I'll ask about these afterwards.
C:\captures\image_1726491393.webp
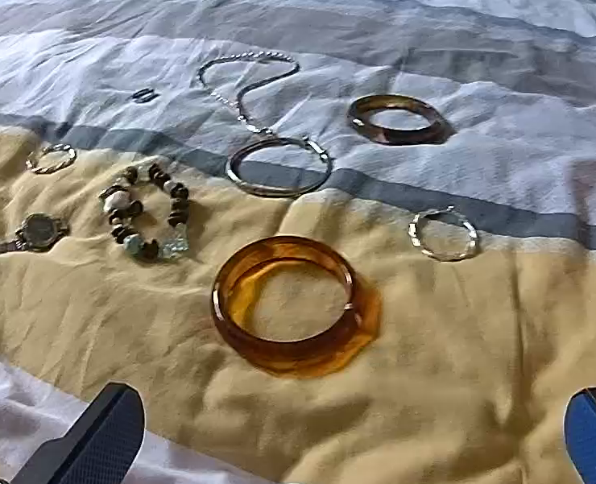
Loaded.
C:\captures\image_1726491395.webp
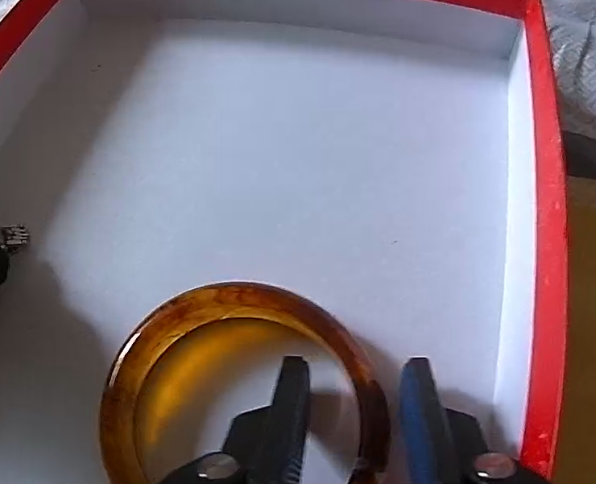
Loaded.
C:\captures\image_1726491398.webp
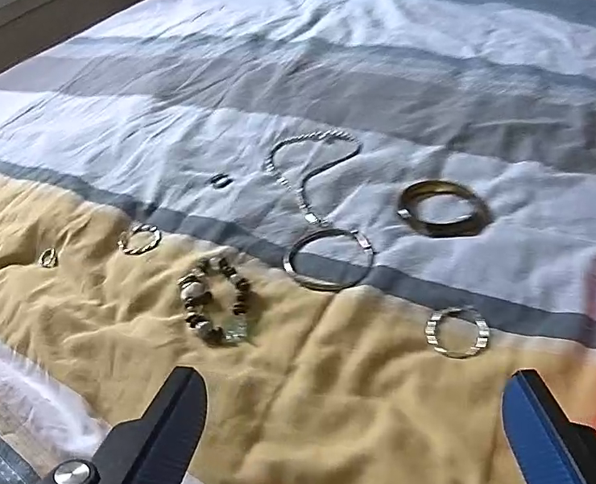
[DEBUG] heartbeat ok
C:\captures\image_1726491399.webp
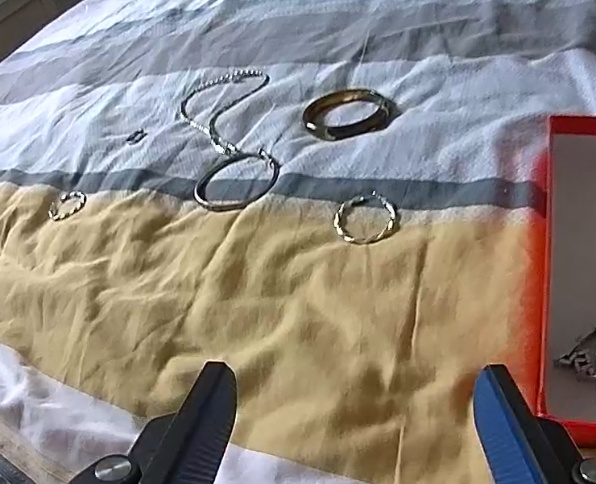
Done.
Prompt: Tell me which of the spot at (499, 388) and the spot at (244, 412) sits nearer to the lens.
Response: the spot at (499, 388)

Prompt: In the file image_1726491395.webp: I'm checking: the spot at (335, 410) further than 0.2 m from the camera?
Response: no

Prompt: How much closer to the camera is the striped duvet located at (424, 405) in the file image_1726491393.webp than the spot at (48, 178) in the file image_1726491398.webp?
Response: 0.327 m

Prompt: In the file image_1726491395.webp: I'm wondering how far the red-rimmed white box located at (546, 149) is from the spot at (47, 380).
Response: about 0.158 m

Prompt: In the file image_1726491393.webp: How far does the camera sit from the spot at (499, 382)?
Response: about 0.205 m

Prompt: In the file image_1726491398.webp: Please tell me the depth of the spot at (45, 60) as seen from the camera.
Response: about 0.926 m

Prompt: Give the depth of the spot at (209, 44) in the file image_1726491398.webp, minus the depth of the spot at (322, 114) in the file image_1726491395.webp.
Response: 0.636 m

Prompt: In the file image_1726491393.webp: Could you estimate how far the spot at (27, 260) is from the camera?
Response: about 0.249 m

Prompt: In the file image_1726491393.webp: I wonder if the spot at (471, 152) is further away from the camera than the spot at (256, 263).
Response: yes

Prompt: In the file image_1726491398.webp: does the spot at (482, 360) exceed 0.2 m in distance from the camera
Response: yes

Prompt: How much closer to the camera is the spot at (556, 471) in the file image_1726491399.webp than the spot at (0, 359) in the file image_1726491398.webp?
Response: 0.273 m

